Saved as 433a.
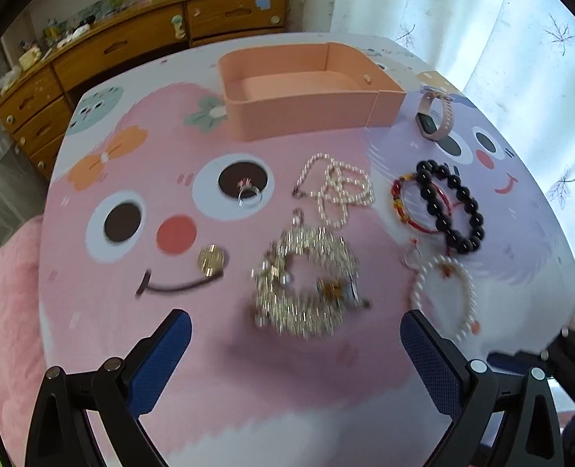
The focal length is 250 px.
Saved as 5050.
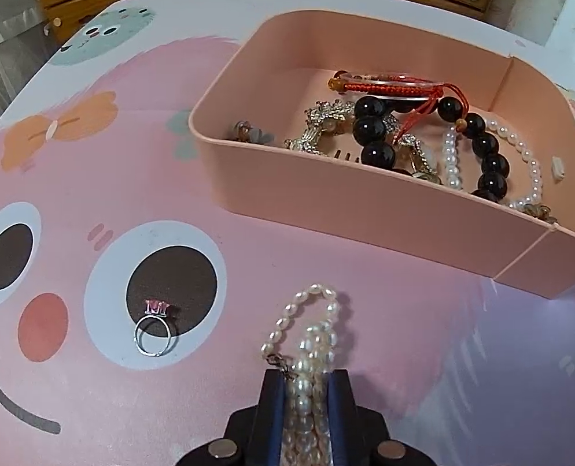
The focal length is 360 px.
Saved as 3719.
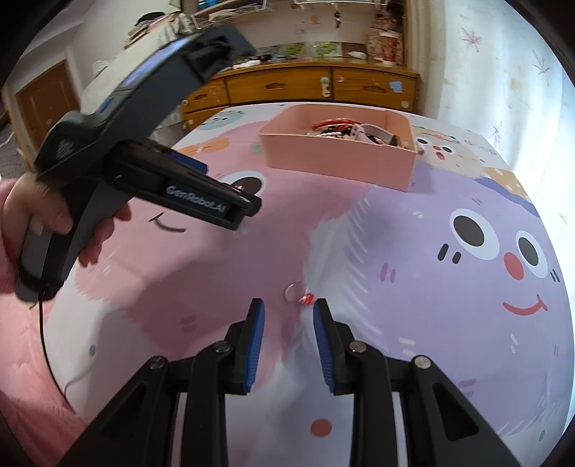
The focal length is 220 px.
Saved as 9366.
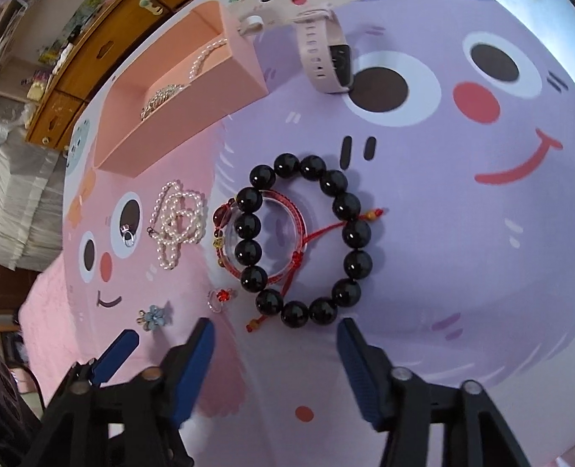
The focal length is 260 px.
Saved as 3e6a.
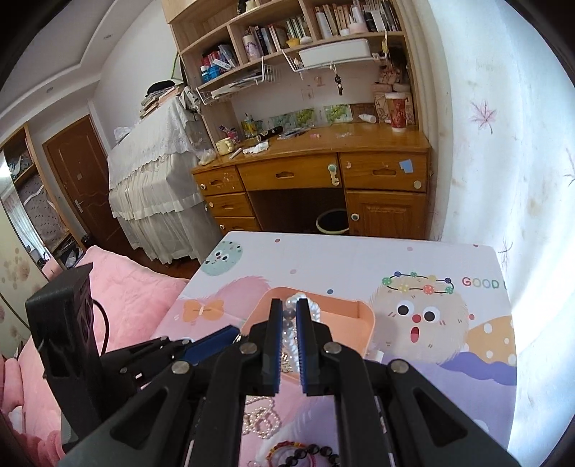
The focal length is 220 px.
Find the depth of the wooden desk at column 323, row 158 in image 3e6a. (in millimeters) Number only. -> 783
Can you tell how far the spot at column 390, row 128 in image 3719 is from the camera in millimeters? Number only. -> 260
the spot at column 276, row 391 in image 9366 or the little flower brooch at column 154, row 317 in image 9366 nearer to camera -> spot at column 276, row 391 in image 9366
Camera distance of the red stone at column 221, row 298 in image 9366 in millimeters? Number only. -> 160
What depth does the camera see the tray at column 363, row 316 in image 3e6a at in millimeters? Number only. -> 294
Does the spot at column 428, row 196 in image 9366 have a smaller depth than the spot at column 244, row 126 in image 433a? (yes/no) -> yes
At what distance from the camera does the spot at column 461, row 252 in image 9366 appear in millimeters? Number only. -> 114
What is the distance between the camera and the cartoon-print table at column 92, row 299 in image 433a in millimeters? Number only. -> 150
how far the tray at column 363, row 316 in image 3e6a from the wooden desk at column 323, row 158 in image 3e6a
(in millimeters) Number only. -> 659
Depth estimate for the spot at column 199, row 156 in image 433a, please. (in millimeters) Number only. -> 212
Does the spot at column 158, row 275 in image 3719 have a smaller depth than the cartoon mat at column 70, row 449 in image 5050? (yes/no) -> no
